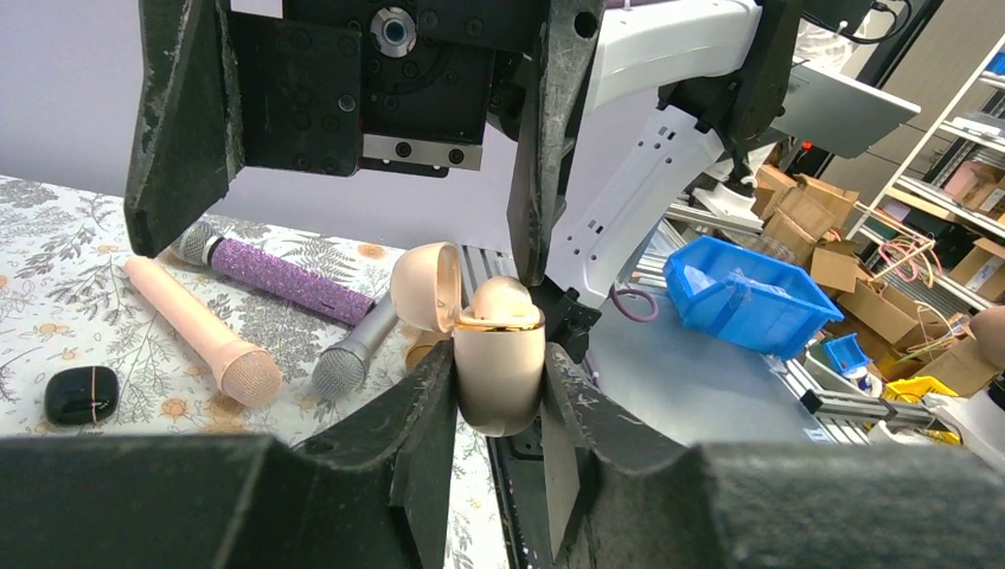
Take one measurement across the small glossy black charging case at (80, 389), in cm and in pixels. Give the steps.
Actual span ~ 4.7 cm
Edges: (78, 368), (84, 425)
Span in pixels = sqrt((84 - 78)**2 + (425 - 368)**2) = 57 px
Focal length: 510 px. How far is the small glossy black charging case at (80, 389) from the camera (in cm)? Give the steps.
Depth = focal length * actual span / span in pixels = 510 * 4.7 / 57 = 42.1 cm
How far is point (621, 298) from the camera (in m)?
0.857
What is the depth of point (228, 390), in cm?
43.6
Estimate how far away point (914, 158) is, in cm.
378.2
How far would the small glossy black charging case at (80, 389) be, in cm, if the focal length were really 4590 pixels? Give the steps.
Depth = focal length * actual span / span in pixels = 4590 * 4.7 / 57 = 378.5 cm
